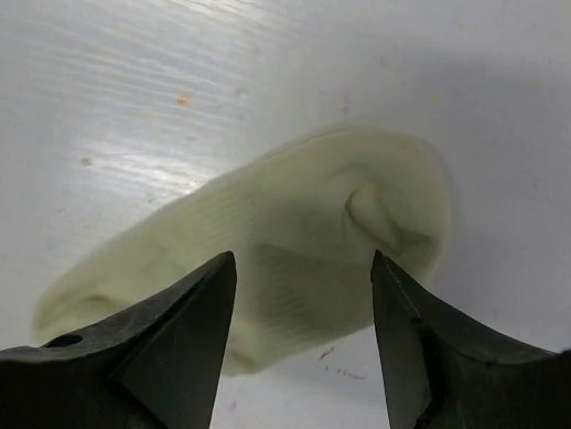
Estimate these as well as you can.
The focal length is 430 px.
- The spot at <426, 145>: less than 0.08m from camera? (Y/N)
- N
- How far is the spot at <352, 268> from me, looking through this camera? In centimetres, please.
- The spot at <352, 268> appears at a camera distance of 16.6cm.
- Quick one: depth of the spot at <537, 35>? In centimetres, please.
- The range from the camera to the spot at <537, 35> is 13.6cm.
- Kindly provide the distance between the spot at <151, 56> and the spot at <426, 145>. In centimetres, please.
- The spot at <426, 145> lies at a distance from the spot at <151, 56> of about 9.8cm.
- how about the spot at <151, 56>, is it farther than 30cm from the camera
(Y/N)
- N
